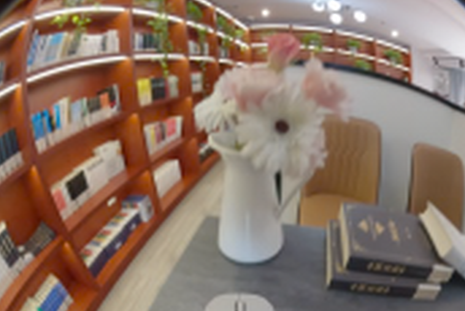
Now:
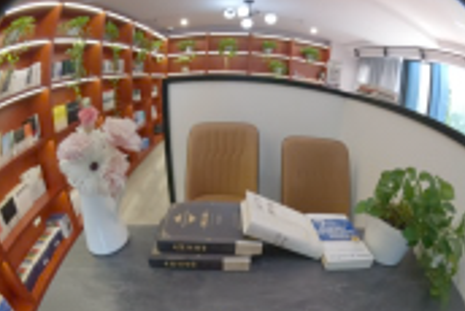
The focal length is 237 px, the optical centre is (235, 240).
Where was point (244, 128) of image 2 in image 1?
[366, 126]
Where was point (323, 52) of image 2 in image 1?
[404, 56]
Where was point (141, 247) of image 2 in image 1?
[306, 258]
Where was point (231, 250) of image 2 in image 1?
[425, 274]
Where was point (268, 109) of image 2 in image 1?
[388, 109]
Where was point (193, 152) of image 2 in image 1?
hidden
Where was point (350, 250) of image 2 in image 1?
out of view
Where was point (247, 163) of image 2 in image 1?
[368, 164]
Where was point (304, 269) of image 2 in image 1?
out of view
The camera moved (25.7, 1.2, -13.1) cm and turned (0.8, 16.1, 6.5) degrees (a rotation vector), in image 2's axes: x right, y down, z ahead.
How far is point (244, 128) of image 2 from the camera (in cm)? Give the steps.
Match in image 1: (366, 126)
Lens distortion: too large to triangulate
Depth ~ 123.2 cm
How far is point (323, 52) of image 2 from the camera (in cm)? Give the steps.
Match in image 1: (404, 56)
Lens distortion: too large to triangulate
Depth ~ 310.9 cm
